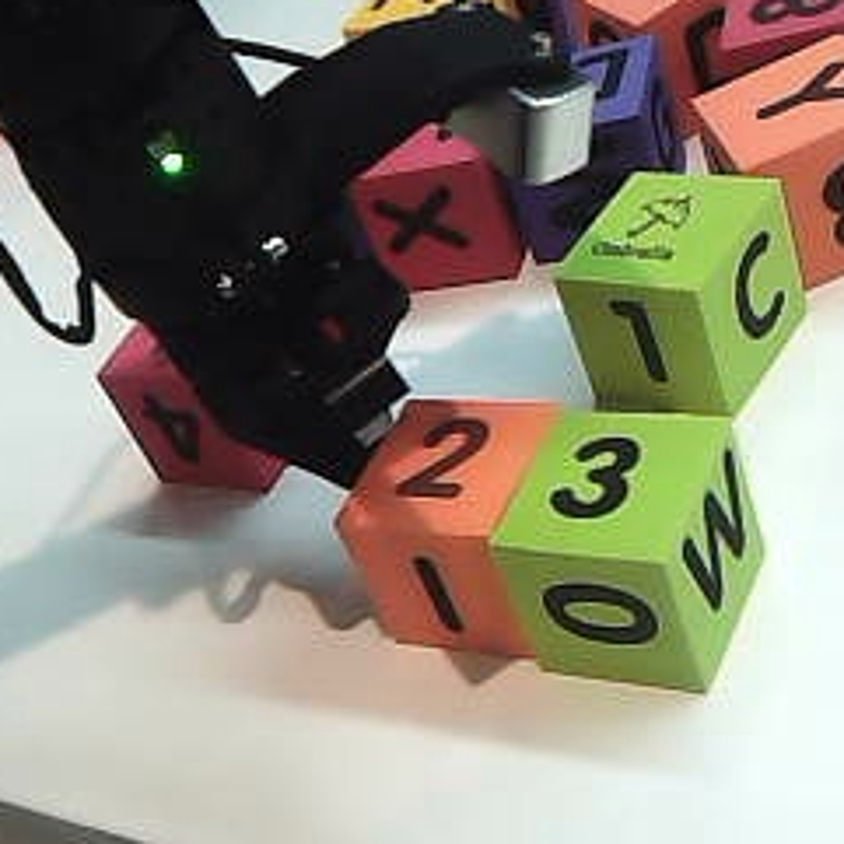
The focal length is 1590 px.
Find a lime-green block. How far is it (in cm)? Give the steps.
Position in the image: (684, 281)
Edge pixels: (557, 288), (802, 299)
Apparent span = √((802 − 557)² + (299 − 288)²) = 245 px
Physical span ≈ 7.6 cm
Depth = focal length × physical span ÷ apparent span = 1590 × 7.6 ÷ 245 = 49.3 cm
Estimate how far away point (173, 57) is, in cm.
36.0
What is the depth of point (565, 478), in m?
0.411
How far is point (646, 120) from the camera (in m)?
0.524
